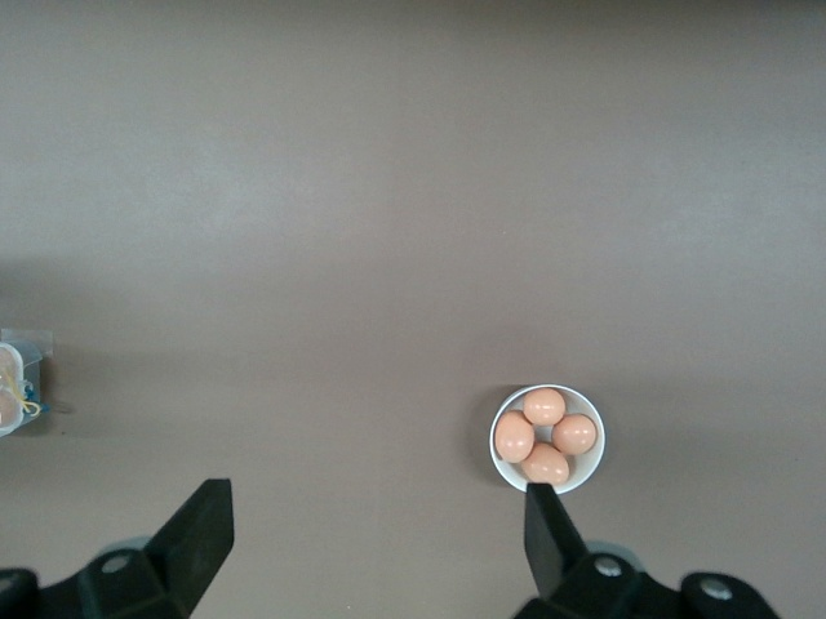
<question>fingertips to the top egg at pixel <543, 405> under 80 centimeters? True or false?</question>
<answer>True</answer>
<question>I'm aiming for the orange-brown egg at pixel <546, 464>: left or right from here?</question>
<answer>Right</answer>
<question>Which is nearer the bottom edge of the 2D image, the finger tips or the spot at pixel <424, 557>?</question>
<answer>The spot at pixel <424, 557></answer>
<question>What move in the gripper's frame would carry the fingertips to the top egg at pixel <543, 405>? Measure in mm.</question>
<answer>Right by 145 millimeters / down by 77 millimeters / forward by 340 millimeters</answer>
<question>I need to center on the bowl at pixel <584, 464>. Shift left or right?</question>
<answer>Right</answer>
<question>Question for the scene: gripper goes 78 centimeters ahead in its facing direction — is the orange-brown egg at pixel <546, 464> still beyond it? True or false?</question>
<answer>False</answer>
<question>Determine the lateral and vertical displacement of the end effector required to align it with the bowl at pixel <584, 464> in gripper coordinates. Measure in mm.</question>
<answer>Right by 190 millimeters / down by 142 millimeters</answer>
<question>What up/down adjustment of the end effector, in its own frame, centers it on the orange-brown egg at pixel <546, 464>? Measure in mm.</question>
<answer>Down by 135 millimeters</answer>
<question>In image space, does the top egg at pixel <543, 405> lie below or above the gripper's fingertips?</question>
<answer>Above</answer>
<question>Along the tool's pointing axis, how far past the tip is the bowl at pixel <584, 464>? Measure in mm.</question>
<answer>About 341 millimeters</answer>
